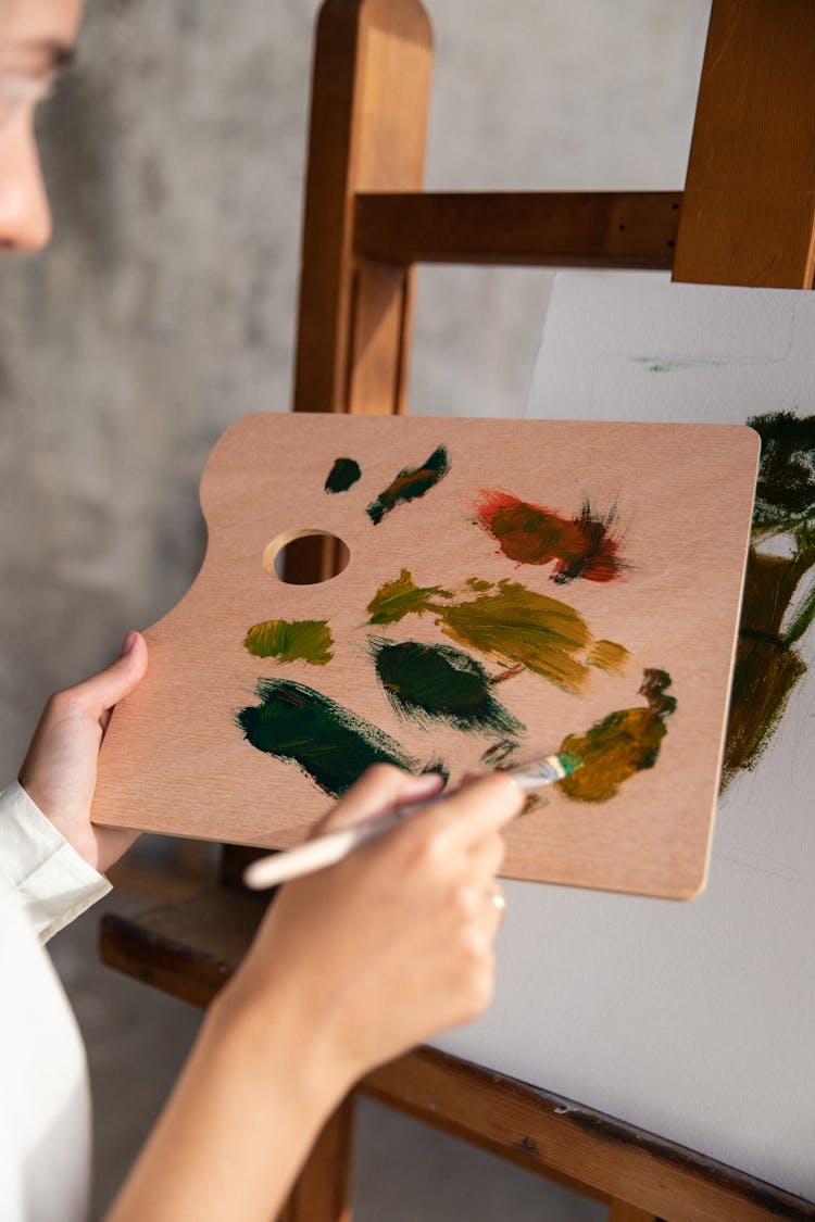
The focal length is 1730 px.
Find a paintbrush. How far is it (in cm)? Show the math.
Position in the image: (380, 824)
Endpoints: (243, 879), (576, 756)
Apparent size = √((576 - 243)² + (879 - 756)²) = 355 px
Physical size ≈ 16.4 cm
Distance from the camera = focal length · physical size / apparent size = 1730 · 16.4 / 355 = 79.9 cm
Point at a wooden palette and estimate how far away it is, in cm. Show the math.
Position in the image: (454, 634)
Endpoints: (123, 703), (738, 600)
Apparent size = √((738 - 123)² + (703 - 600)²) = 624 px
Physical size ≈ 36.4 cm
Distance from the camera = focal length · physical size / apparent size = 1730 · 36.4 / 624 = 100.9 cm
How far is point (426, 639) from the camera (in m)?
1.016
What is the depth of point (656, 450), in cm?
101.9
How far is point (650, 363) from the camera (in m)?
1.139
